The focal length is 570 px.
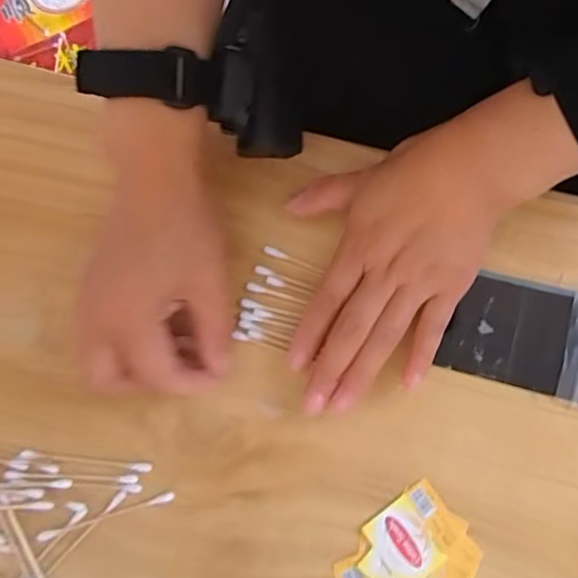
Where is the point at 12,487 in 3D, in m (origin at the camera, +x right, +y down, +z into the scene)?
(-0.144, 0.105, 0.342)

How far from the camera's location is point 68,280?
363 mm

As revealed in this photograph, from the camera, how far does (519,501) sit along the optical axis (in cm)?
29.9

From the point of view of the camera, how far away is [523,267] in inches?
12.36

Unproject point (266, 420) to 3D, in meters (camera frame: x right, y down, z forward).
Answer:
(-0.009, 0.072, 0.328)

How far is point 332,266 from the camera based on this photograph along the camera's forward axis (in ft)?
1.03

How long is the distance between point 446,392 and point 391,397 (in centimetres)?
3.2

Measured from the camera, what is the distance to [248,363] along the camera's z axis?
33.6 centimetres

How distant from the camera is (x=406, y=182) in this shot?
284mm

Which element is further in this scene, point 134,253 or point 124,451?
point 124,451

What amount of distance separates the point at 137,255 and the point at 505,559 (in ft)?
0.80

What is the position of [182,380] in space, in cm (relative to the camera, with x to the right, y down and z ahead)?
(-5.1, 4.5, 30.8)

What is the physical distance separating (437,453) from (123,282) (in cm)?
18.7

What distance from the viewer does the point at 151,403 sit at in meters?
0.34

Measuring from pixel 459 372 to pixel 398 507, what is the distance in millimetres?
79

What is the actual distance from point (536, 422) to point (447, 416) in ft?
0.16

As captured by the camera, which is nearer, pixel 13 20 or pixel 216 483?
pixel 216 483

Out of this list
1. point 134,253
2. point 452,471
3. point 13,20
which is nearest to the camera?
point 134,253

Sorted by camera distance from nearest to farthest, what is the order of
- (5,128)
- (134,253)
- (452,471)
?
(134,253), (452,471), (5,128)

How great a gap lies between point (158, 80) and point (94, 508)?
229mm

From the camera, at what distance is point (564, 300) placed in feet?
1.01

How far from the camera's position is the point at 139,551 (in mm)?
330
